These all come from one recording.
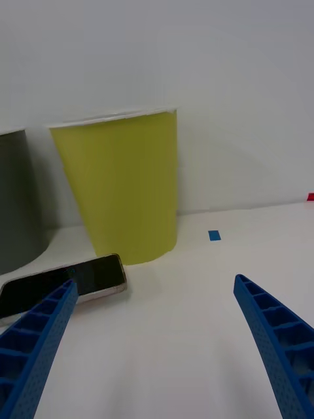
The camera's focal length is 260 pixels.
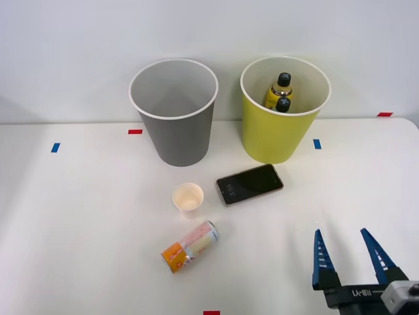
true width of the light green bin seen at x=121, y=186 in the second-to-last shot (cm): 16.6
